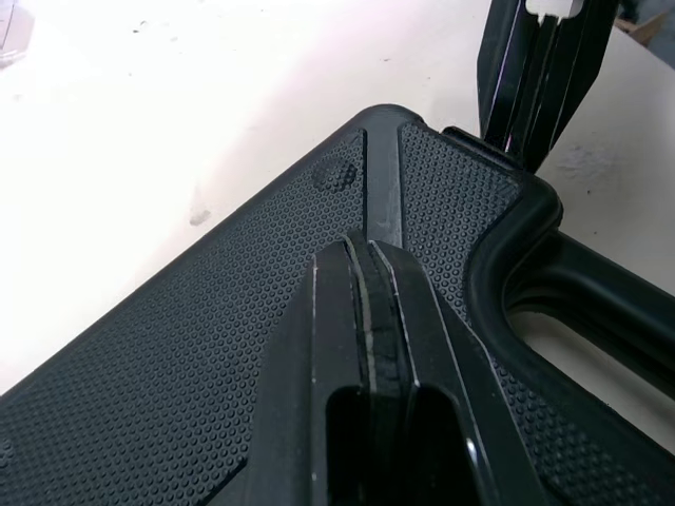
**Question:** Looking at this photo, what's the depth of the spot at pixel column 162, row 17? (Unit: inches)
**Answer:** The depth is 13.9in.

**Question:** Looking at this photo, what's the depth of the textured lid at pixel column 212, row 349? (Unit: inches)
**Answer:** The depth is 4.1in.

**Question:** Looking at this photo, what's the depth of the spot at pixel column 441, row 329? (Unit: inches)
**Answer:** The depth is 2.5in.

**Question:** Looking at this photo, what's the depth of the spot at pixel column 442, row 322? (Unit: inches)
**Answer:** The depth is 2.5in.

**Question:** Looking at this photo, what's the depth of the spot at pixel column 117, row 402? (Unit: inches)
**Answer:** The depth is 4.0in.

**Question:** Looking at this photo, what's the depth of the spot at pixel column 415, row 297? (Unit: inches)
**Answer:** The depth is 2.7in.

